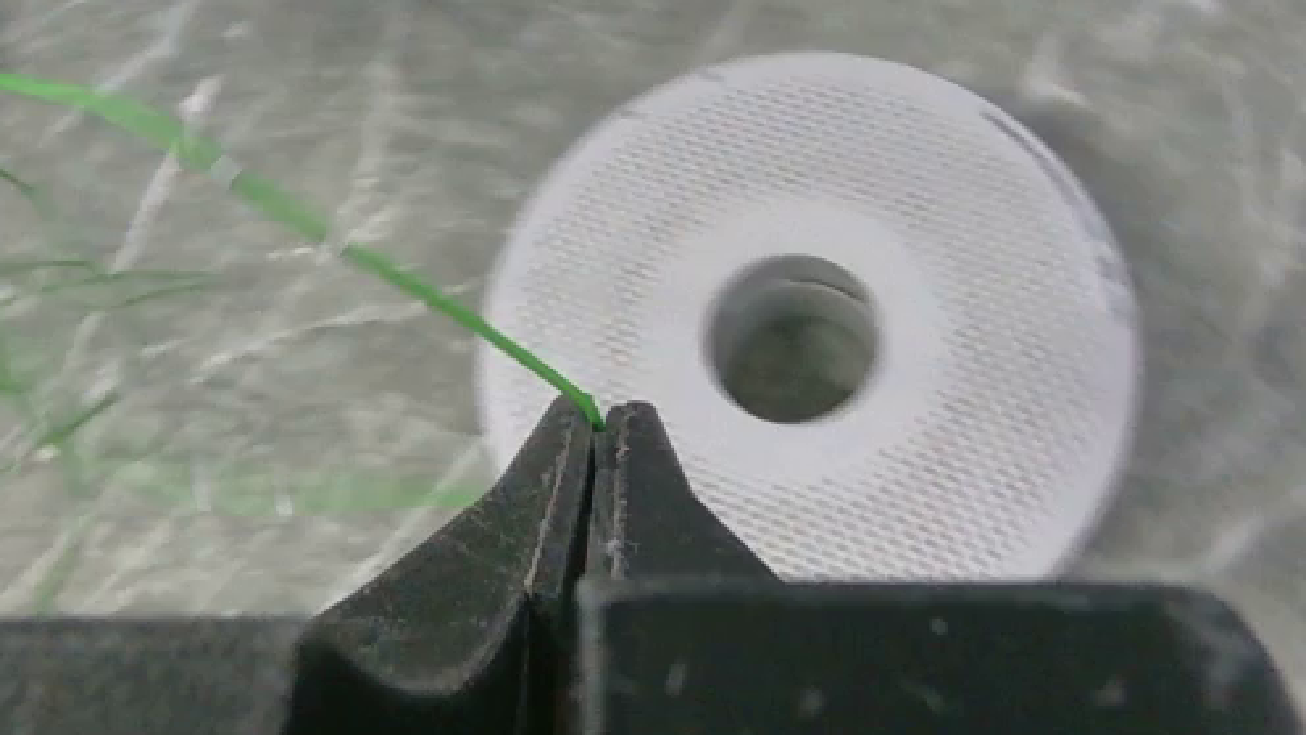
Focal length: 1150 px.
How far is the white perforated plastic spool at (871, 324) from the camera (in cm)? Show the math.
True span ≈ 19.6 cm
Edges: (624, 107), (1093, 519)
Span in pixels = √((1093 − 624)² + (519 − 107)²) = 624 px
Distance from the camera = focal length × true span ÷ span in pixels = 1150 × 19.6 ÷ 624 = 36.1 cm
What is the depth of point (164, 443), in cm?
45.3
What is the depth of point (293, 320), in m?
0.46
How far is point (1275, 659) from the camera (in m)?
0.35
